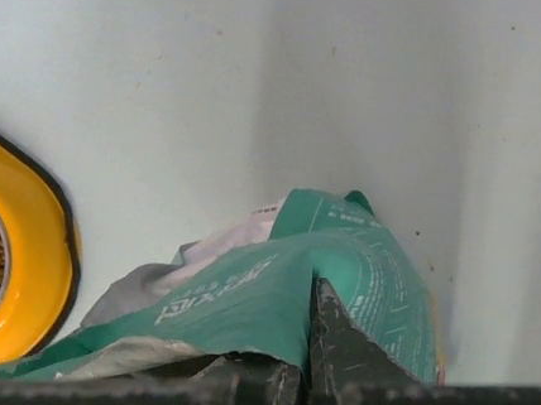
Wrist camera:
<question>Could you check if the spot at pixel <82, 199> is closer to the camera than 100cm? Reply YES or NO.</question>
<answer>YES</answer>
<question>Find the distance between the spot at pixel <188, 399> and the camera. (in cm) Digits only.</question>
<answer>3.4</answer>
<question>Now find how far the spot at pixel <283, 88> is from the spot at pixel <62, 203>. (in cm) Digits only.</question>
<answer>21.8</answer>
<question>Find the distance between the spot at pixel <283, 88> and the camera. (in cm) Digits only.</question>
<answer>49.7</answer>
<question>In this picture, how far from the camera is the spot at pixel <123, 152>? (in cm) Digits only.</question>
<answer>49.1</answer>
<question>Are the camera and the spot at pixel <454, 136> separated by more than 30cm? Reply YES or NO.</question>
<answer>YES</answer>
